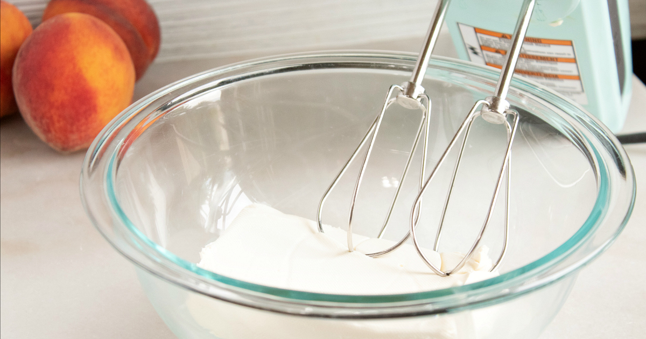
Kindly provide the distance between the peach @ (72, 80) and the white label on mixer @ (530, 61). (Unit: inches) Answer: 10.5 in
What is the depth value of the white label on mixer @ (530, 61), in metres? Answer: 0.375 m
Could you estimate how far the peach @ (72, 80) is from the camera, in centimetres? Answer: 39.4 cm
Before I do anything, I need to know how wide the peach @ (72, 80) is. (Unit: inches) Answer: 2.9 in
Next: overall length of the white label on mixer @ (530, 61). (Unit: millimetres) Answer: 73 mm
